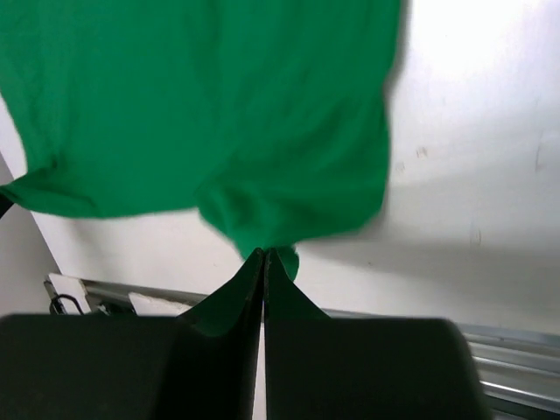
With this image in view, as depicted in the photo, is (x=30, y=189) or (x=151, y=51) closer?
(x=151, y=51)

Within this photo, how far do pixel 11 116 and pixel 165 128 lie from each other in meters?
0.372

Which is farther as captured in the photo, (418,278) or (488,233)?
(418,278)

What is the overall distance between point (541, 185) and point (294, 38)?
0.467 ft

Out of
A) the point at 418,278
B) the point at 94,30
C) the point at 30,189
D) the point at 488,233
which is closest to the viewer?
the point at 488,233

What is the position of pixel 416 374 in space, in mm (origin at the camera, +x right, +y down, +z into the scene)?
(12, 14, 30)

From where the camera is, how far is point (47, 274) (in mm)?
807

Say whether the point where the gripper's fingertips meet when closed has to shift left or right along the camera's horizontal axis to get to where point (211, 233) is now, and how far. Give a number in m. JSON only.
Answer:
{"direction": "left", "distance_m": 0.057}

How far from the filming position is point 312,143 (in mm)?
208

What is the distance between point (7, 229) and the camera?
751mm

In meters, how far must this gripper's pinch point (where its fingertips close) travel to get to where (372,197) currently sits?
0.082

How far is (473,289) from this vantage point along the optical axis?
0.184 m

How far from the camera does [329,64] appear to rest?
0.183m

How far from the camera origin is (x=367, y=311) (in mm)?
240

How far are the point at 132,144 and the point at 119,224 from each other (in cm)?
13.9

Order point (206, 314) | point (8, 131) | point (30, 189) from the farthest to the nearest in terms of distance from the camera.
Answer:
point (8, 131) → point (30, 189) → point (206, 314)

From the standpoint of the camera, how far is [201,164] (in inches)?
11.19

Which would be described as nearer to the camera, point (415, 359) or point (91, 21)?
point (415, 359)

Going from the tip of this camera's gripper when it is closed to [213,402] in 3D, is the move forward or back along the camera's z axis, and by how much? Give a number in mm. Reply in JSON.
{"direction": "back", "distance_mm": 98}

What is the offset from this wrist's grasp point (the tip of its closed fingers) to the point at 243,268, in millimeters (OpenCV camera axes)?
(-6, 2, -32)

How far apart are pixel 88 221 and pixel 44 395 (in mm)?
534

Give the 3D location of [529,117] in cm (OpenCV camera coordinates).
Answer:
(10.3, -4.0, 14.0)

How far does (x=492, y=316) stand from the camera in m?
0.184

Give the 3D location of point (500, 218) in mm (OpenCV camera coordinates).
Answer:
(105, 1, 162)

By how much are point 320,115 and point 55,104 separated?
364 mm

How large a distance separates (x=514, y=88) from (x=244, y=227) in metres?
0.169

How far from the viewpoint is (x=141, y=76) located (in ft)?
0.941
